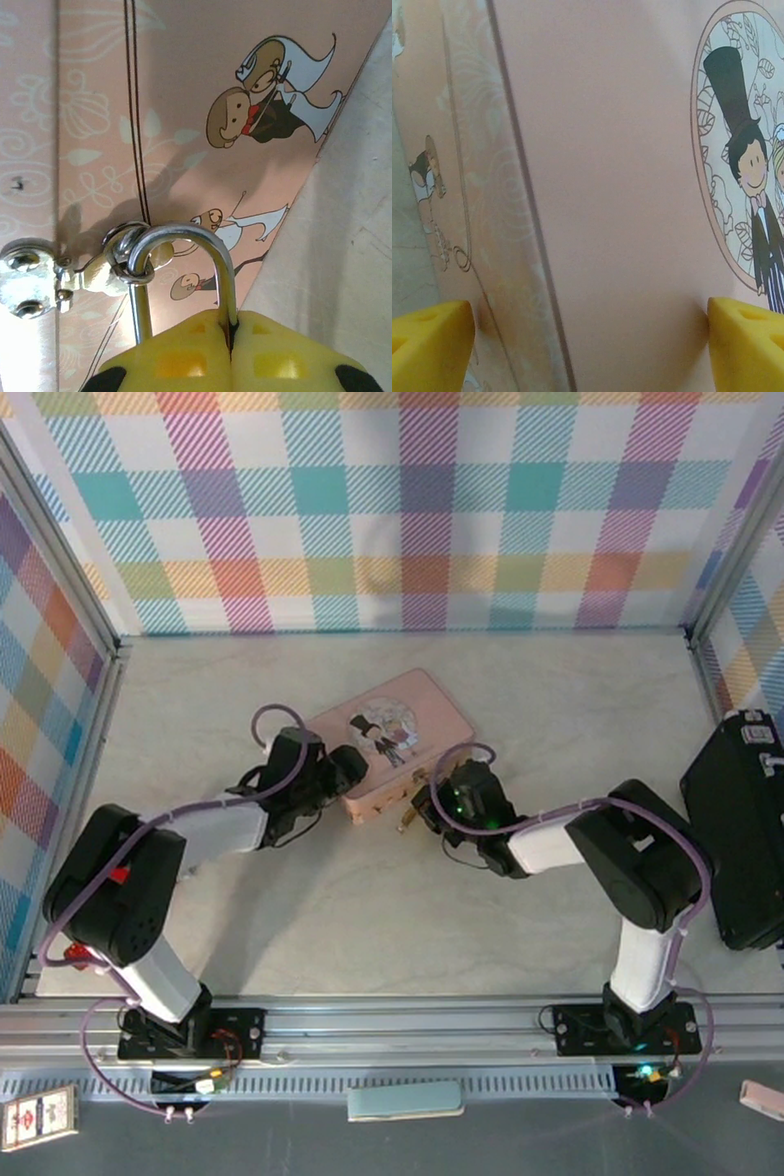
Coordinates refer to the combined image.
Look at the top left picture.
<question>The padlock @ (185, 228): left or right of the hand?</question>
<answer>Measured against the claw, the padlock @ (185, 228) lies left.</answer>
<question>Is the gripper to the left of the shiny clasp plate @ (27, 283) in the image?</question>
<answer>no</answer>
